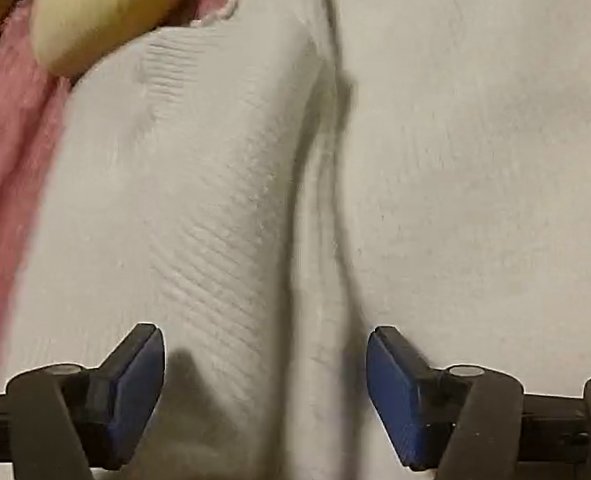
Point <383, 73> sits 19 centimetres from the camera.
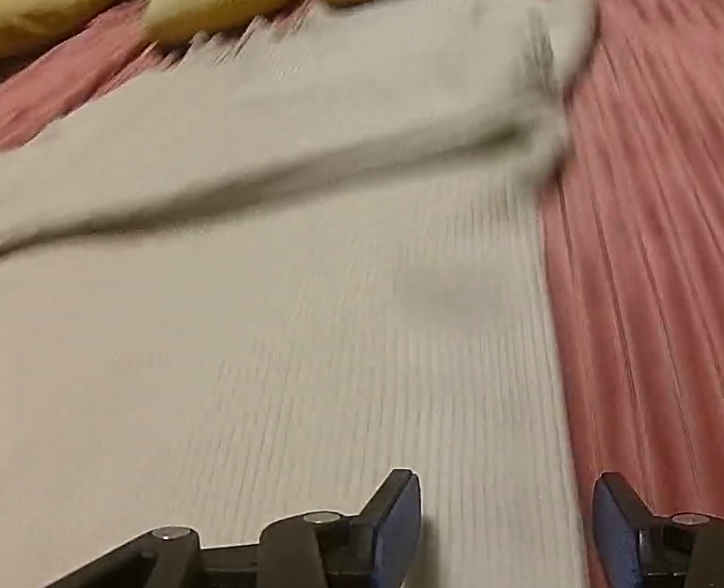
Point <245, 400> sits 22 centimetres from the camera.
